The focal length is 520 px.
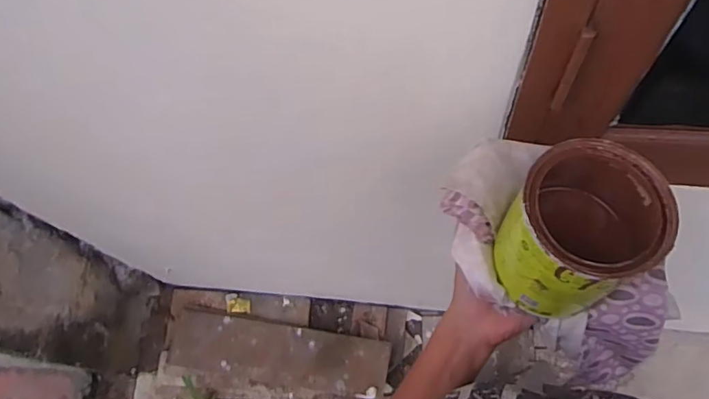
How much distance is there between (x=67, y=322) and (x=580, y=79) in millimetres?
1196

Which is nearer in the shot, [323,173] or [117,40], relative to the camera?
[117,40]

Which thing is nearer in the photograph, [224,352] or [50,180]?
[50,180]

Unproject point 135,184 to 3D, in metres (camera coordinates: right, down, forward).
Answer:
(-0.523, -0.034, 1.285)

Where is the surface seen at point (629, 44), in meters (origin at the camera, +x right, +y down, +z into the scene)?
(0.228, -0.129, 0.418)

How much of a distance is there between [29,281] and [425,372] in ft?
3.148

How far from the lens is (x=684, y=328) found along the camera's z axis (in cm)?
133.1

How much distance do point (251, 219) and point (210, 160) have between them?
22.5 centimetres

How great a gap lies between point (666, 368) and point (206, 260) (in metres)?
1.296

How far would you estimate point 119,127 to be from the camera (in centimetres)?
121.8

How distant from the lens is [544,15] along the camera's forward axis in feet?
1.344

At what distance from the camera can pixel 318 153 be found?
1585 millimetres

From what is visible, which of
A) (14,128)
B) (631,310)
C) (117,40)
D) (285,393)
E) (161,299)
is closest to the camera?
(631,310)

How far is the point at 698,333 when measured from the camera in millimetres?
1333

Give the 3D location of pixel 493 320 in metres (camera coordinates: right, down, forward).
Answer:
(0.122, 0.106, 0.441)

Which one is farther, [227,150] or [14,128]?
[227,150]

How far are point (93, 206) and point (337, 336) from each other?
68.8 cm

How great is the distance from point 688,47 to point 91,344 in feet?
5.866

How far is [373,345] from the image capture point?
1412 millimetres

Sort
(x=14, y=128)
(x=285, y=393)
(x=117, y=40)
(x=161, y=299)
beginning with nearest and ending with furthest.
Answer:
(x=14, y=128) → (x=117, y=40) → (x=285, y=393) → (x=161, y=299)

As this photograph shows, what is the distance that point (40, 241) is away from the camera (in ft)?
3.655

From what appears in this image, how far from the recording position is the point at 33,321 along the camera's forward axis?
1113mm

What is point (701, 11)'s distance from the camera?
4.626ft
